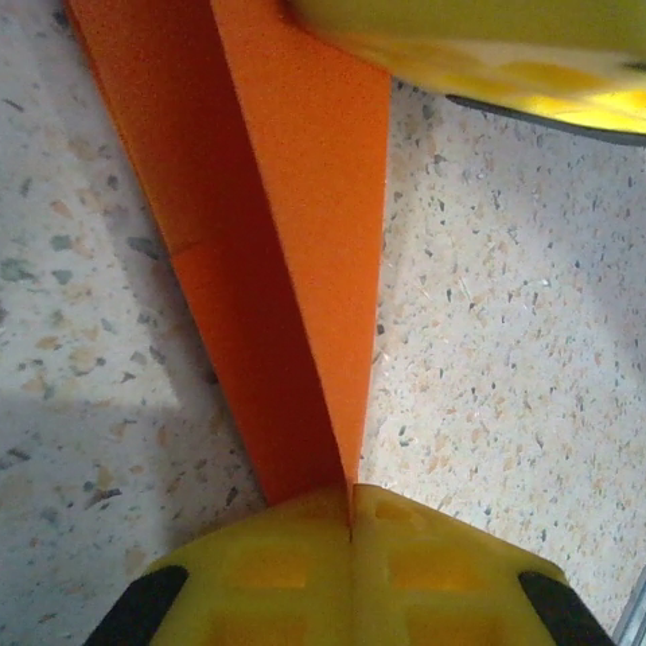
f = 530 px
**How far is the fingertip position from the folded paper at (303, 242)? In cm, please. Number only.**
4.9

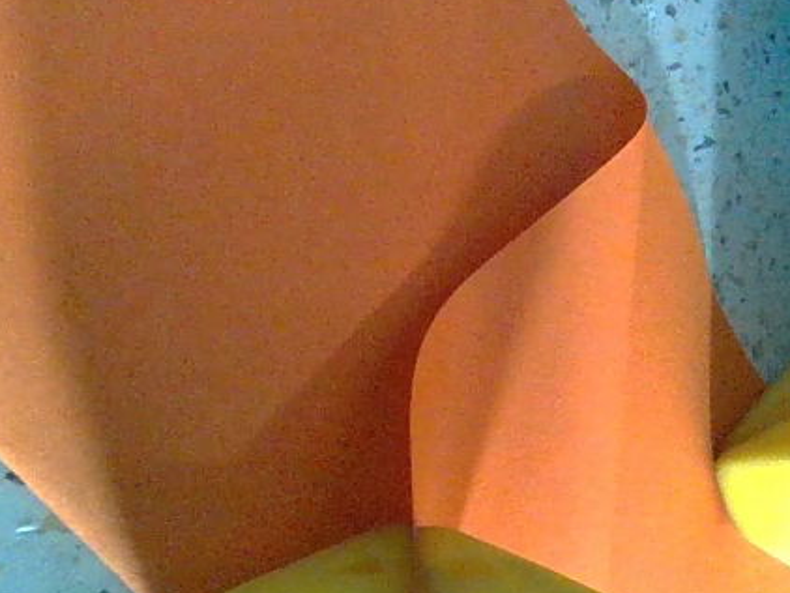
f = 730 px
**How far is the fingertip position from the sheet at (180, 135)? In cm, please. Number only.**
6.0

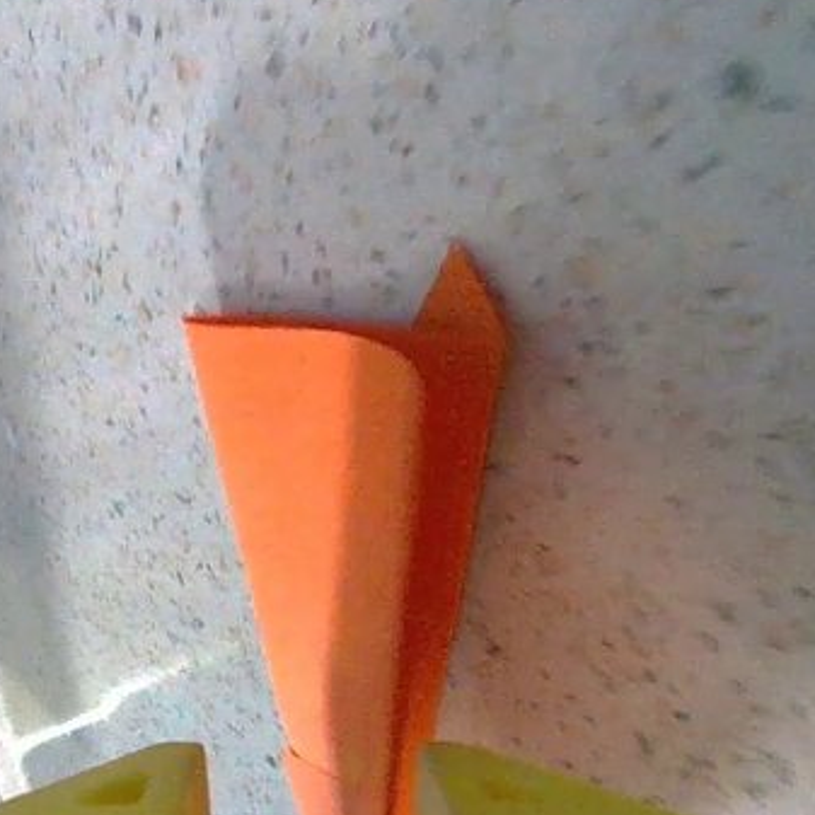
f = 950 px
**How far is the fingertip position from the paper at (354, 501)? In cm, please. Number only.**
6.5

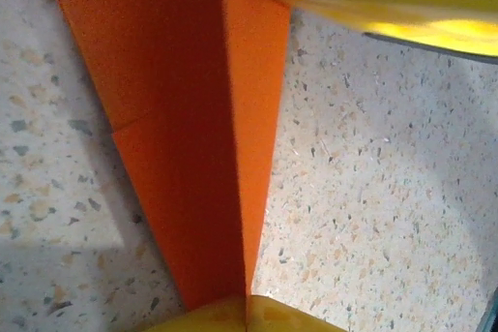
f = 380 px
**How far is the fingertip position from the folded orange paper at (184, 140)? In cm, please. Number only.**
4.7

